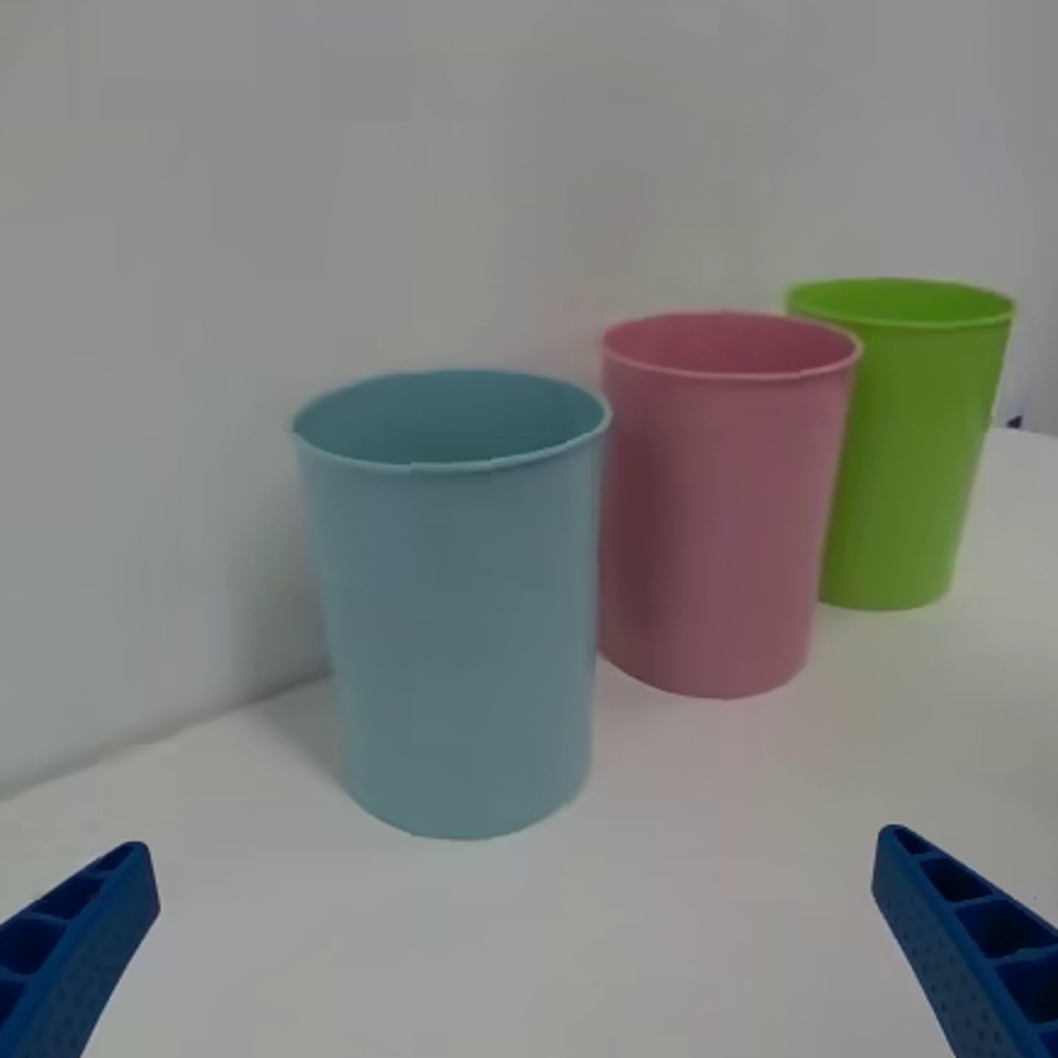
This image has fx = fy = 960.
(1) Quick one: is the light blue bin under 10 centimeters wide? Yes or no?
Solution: no
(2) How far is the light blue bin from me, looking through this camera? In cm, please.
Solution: 45.9 centimeters
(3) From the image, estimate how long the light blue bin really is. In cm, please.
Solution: 26.8 centimeters
